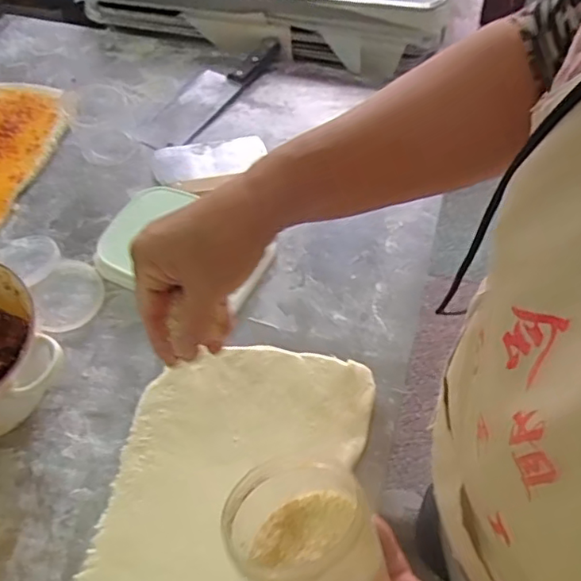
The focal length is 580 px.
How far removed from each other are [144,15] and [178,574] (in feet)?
2.91

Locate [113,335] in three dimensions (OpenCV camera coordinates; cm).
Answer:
(-20.8, 5.5, 68.7)

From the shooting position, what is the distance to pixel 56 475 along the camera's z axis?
0.59 meters

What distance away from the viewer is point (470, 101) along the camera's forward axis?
1.211 feet

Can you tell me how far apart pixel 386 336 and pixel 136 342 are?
29.4 cm

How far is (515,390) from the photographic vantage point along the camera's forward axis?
0.23 metres

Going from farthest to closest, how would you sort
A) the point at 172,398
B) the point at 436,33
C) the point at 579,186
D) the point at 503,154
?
the point at 436,33, the point at 172,398, the point at 503,154, the point at 579,186

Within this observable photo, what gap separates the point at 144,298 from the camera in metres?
0.40

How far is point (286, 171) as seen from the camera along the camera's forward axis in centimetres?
36.6

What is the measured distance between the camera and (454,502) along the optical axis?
0.41 metres

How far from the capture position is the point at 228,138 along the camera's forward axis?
0.87m

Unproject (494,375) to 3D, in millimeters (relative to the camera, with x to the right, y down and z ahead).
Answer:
(95, 40, 259)

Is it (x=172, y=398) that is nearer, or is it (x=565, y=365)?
(x=565, y=365)

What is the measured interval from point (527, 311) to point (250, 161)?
0.66m

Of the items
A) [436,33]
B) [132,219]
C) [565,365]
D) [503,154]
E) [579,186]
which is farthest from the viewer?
[436,33]

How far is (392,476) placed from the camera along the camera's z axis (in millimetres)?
1331

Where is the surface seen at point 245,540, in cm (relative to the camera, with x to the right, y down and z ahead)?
(-3.3, 18.5, 40.9)

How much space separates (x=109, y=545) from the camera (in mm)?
536

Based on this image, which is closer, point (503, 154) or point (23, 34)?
point (503, 154)

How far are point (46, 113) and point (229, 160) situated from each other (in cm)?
29.3

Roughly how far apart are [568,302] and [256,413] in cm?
44.3

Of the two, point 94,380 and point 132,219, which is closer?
point 94,380

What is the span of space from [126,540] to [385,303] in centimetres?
38.7
